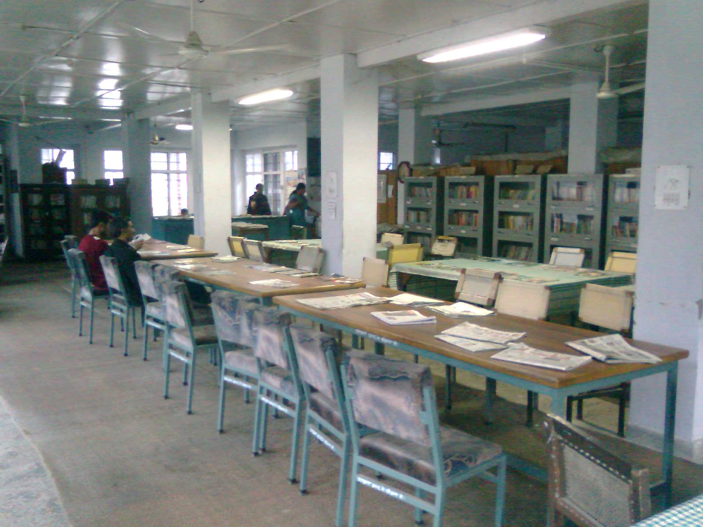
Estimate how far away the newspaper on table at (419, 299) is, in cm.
408.2
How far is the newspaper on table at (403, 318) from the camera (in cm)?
346.6
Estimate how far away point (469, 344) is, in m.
2.91
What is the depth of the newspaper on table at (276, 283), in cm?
482.8
